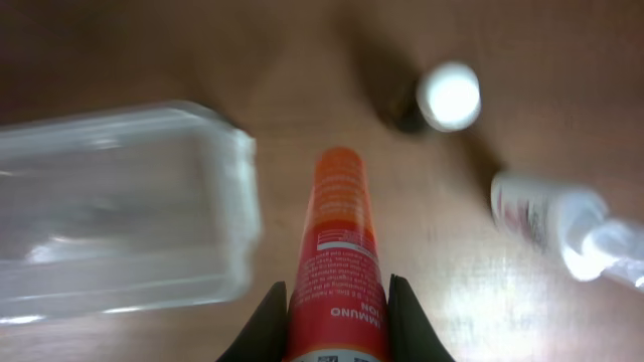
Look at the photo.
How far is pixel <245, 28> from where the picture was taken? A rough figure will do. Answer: Roughly 29 cm from the viewpoint.
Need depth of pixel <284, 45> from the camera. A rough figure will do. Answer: It's about 29 cm away.
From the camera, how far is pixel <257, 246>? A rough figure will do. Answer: I'd estimate 32 cm.
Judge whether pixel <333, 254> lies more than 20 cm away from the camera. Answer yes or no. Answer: No
